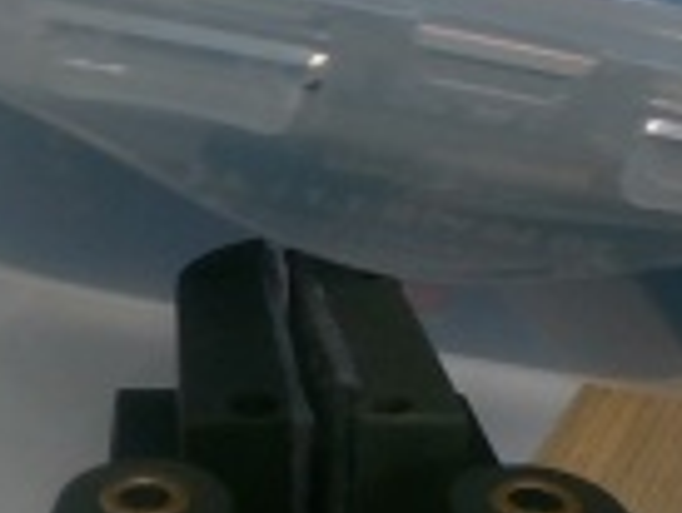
Comparing how far the point at x=146, y=381 and the point at x=276, y=465 are from the camera, the nearer is the point at x=276, y=465.
Between the point at x=97, y=385 and the point at x=405, y=361, the distance is forty-seven millimetres.
From the viewpoint of this photo, the point at x=405, y=361 is ninety-three millimetres away.
From where the picture was taken, the point at x=97, y=385 is about one hundred twenty-four millimetres away.
The point at x=291, y=485 sits eighty-four millimetres from the camera.
The point at x=291, y=485 lies at a distance from the point at x=206, y=385 of about eleven millimetres.
From the viewpoint of this photo, the point at x=206, y=385 is eighty-nine millimetres away.
